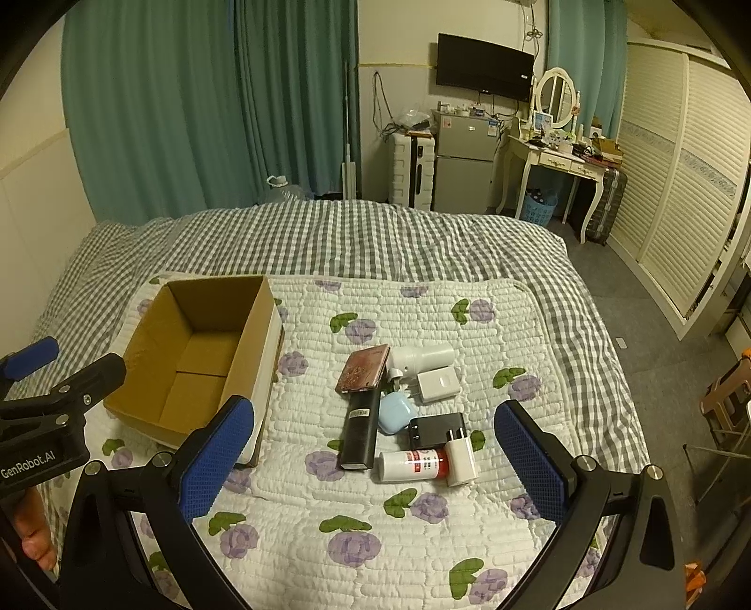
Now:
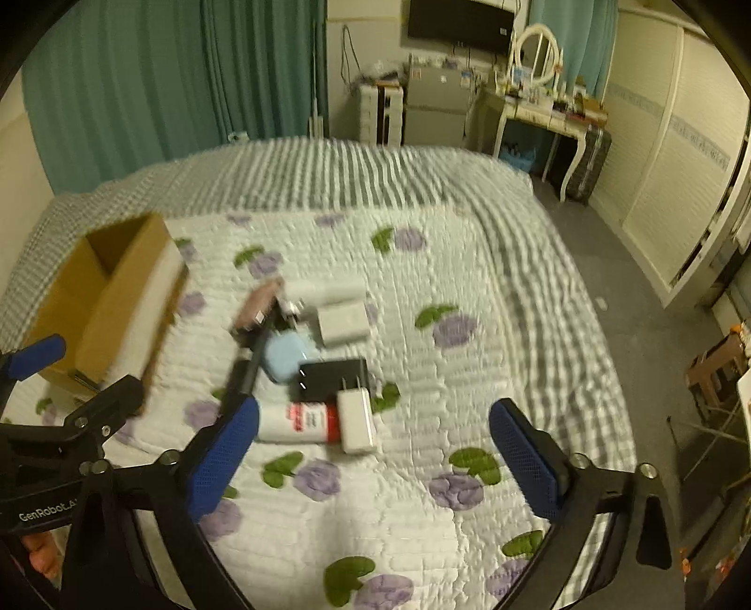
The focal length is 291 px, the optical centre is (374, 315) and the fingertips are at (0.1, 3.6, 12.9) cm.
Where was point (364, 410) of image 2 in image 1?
[468, 453]
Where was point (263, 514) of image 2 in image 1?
[396, 538]
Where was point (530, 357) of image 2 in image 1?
[577, 406]
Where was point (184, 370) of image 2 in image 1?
[295, 425]
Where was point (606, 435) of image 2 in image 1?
[631, 459]
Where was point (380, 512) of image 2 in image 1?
[480, 526]
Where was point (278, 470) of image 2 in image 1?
[396, 504]
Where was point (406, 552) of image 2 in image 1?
[502, 552]
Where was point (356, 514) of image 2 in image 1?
[464, 529]
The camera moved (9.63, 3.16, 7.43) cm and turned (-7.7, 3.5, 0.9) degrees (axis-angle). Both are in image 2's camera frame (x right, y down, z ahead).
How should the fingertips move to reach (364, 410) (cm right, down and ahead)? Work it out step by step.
Match in image 1: (468, 453)
Lens distortion: too large to triangulate
Estimated depth ≈ 22.9 cm
Right of the camera ≈ -0.9 cm
Down from the camera ≈ 7.8 cm
Offset = (right, down, depth) - fingertips = (-0.9, 7.8, 22.9) - (0.1, 3.6, 12.9) = (-1.0, 4.2, 10.0) cm
Is that point where the fingertips would close? no
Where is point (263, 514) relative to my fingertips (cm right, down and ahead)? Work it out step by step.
Match in image 1: (396, 538)
Lens distortion: too large to triangulate
Estimated depth ≈ 17.6 cm
Right of the camera ≈ -8.8 cm
Down from the camera ≈ 15.6 cm
Offset = (right, down, depth) - fingertips = (-8.8, 15.6, 17.6) - (0.1, 3.6, 12.9) = (-8.9, 12.0, 4.7) cm
Is that point where the fingertips would close? no
